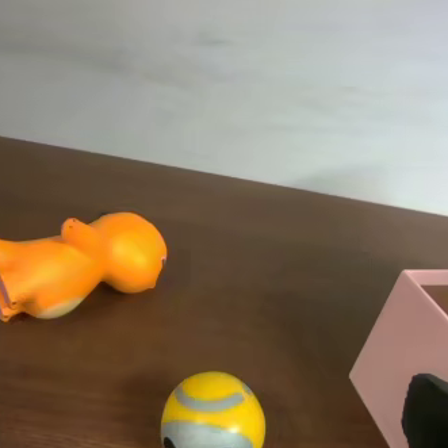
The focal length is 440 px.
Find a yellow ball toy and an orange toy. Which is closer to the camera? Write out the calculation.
Yellow ball toy: pixel (213, 425), depth ~ 22.5 cm
Orange toy: pixel (50, 270), depth ~ 30.6 cm
Compare the depths: 22.5 < 30.6
Closer: yellow ball toy
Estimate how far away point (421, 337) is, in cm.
26.0
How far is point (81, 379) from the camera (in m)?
0.294
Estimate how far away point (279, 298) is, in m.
0.404
